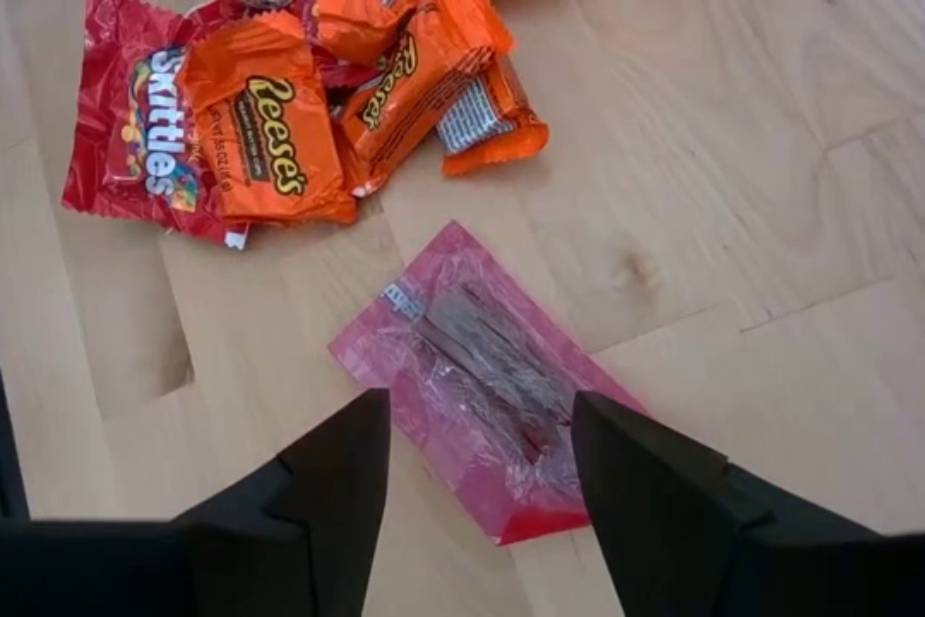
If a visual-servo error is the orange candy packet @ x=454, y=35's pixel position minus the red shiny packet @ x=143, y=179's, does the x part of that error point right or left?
right
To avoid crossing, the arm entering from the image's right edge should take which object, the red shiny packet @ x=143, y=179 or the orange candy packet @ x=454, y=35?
the orange candy packet
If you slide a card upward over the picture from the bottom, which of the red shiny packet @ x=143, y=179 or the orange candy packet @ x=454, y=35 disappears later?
the orange candy packet
